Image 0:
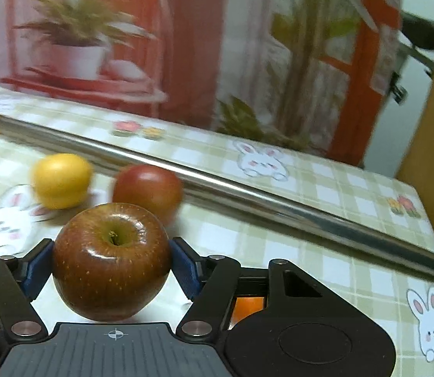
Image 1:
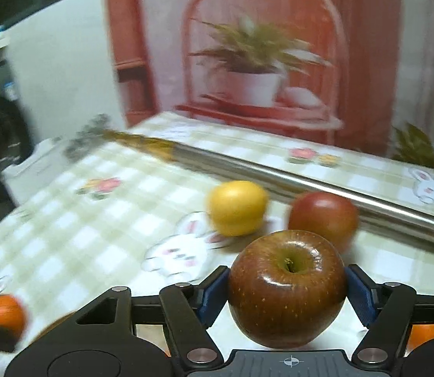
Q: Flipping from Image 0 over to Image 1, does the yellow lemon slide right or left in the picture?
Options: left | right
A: right
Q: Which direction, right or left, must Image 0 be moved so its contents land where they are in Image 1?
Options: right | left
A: right
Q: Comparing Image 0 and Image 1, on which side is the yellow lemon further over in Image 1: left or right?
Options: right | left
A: right
